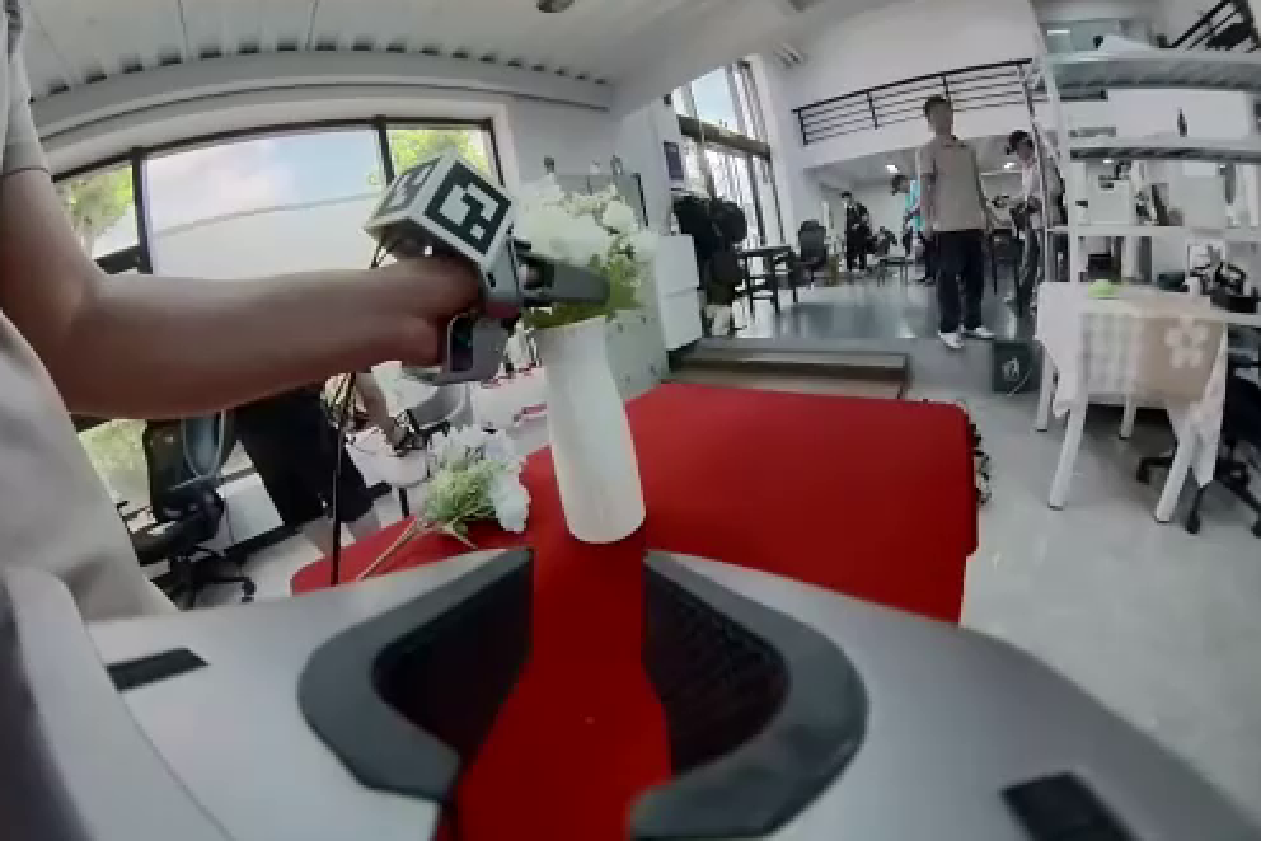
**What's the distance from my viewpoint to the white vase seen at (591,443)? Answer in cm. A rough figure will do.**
37 cm

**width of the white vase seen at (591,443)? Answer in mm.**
79 mm

